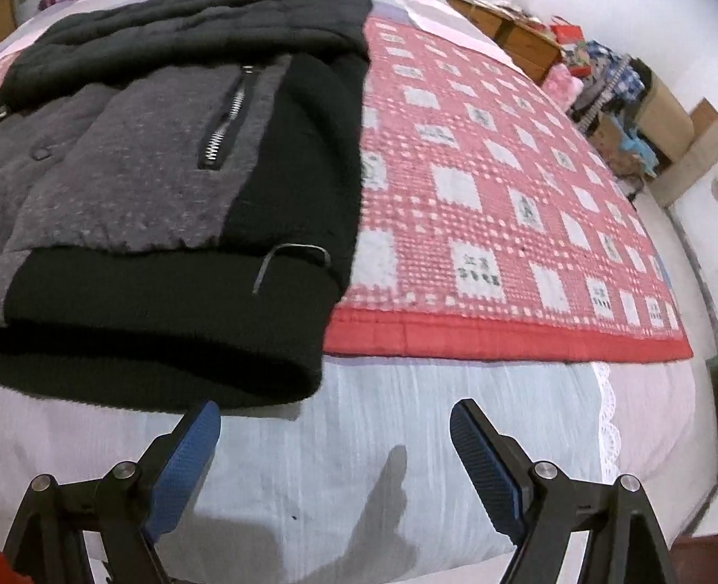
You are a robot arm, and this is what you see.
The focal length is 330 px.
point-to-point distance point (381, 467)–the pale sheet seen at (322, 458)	3.0 centimetres
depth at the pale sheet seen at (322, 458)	14.5 centimetres
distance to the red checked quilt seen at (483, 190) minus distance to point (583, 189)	-9.4 centimetres
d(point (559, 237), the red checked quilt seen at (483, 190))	9.4 centimetres
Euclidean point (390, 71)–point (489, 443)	43.0 centimetres
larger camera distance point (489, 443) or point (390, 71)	point (390, 71)
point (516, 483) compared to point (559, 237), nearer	point (516, 483)
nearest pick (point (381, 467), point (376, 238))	point (381, 467)
